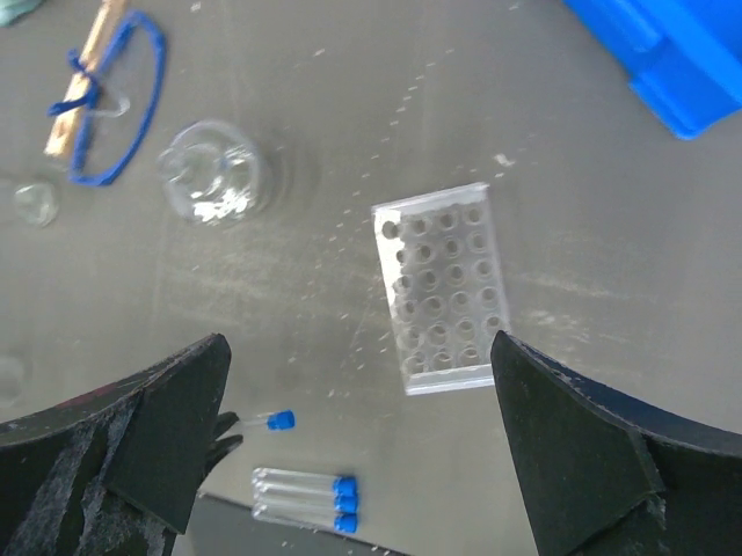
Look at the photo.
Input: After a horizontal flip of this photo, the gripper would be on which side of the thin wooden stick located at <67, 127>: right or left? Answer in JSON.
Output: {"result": "left"}
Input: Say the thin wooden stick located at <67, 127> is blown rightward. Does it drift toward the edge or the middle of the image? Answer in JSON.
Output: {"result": "the middle"}
